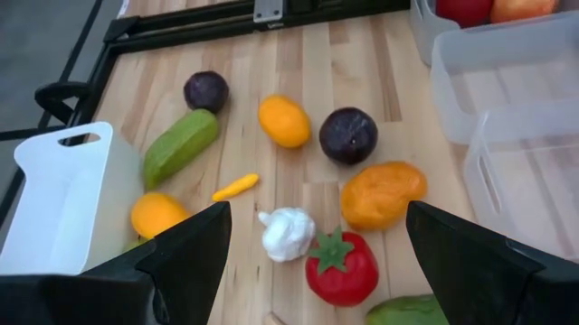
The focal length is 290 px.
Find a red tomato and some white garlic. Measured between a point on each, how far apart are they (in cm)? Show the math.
Red tomato: pixel (342, 267), depth ≈ 25.3 cm
White garlic: pixel (288, 233), depth ≈ 29.4 cm
Difference across the image ≈ 5.2 cm
Depth difference = 29.4 − 25.3 = 4.1 cm
Distance = √(difference across the image² + depth difference²) = √(5.2² + 4.1²) = 6.6 cm
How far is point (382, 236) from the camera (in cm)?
32.0
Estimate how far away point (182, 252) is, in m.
0.070
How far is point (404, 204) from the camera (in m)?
0.283
